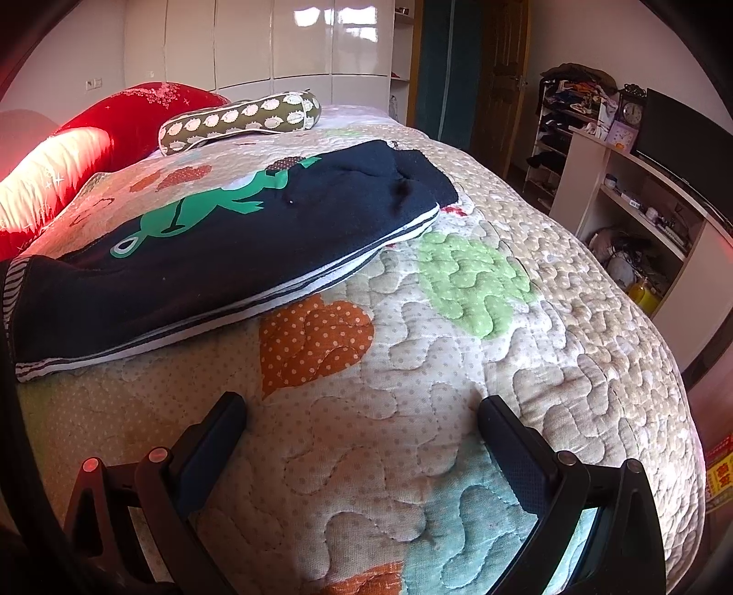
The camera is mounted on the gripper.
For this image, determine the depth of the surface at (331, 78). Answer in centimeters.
Maybe 146.1 centimeters.
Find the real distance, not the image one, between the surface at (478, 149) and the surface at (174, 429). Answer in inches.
~128.2 inches
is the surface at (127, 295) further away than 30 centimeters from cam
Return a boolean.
False
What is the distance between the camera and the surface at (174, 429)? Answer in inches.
3.5 inches.
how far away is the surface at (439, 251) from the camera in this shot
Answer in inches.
I'd say 6.8 inches.
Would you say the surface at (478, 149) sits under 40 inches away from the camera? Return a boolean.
False
